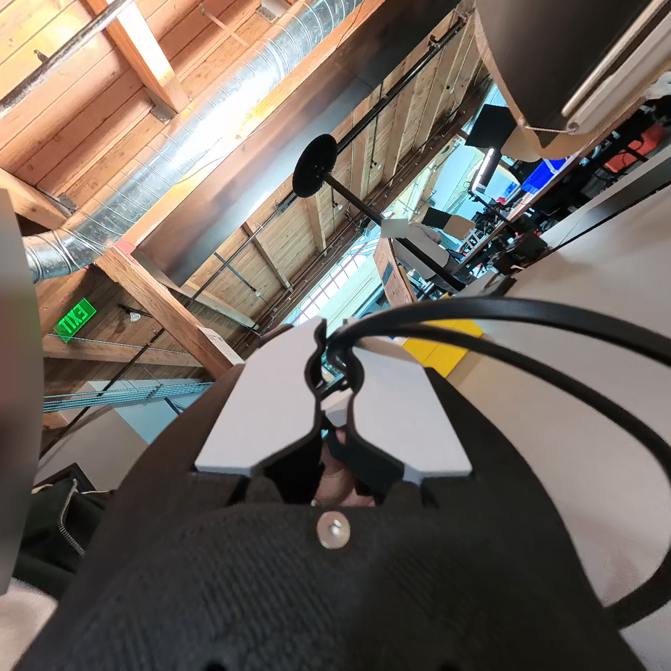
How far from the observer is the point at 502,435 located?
0.074 m

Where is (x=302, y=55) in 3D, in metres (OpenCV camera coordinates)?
(-0.240, -2.034, 2.042)

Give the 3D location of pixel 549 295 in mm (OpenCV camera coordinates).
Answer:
(312, -58, 411)

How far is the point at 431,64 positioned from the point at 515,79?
6438mm

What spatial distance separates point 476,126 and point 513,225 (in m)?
1.447

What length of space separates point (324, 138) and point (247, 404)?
6.609ft

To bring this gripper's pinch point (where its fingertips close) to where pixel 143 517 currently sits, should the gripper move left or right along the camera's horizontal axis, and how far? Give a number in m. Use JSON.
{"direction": "left", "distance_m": 0.037}

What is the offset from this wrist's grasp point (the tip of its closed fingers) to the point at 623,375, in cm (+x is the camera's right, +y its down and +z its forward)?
(20.2, 3.5, 5.2)

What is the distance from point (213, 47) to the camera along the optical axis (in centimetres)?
229.7

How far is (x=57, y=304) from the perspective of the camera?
2.162 meters

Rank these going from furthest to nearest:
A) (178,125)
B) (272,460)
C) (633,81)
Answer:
1. (178,125)
2. (633,81)
3. (272,460)

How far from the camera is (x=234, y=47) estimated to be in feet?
7.622

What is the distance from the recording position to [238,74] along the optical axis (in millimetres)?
1882

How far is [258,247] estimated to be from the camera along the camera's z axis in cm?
474.5

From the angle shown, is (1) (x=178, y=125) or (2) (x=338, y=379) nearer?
(2) (x=338, y=379)

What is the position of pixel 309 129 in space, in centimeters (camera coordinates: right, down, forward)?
(-23.0, -182.5, 249.0)

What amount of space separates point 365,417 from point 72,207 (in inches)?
121.25

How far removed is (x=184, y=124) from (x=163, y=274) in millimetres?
1127

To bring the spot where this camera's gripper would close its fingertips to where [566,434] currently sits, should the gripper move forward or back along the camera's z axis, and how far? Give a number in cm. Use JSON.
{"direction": "forward", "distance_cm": 5.6}

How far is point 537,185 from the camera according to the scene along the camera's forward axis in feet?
6.168

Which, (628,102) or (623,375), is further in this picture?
(628,102)

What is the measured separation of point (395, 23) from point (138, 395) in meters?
5.206

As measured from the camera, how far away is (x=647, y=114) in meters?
1.233

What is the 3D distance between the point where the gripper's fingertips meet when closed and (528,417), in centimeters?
21.5

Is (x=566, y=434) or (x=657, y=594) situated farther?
(x=566, y=434)

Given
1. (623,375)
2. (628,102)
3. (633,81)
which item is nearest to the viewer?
(623,375)

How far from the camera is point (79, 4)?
5.362 ft
